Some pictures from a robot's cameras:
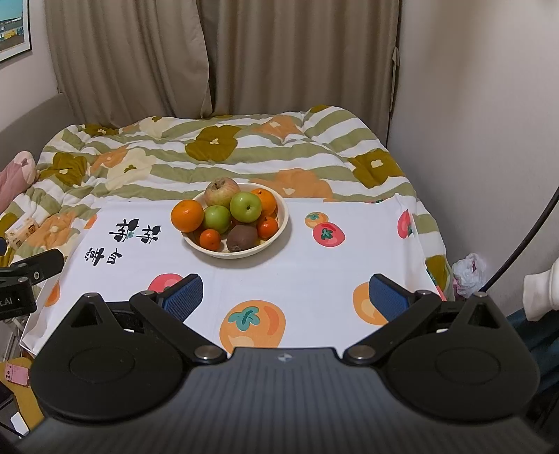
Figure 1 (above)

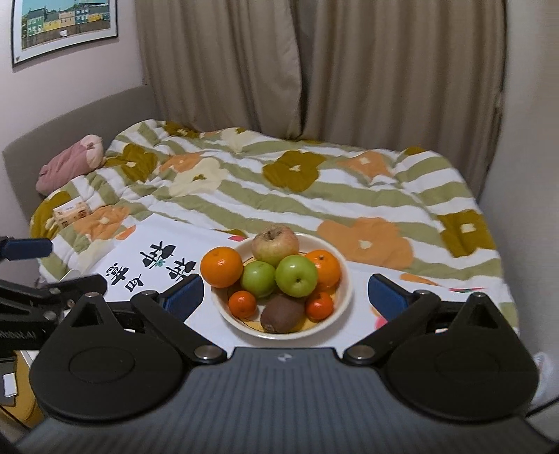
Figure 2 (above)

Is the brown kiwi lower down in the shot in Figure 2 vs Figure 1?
Yes

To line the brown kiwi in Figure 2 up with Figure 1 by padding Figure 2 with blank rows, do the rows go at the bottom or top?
Bottom

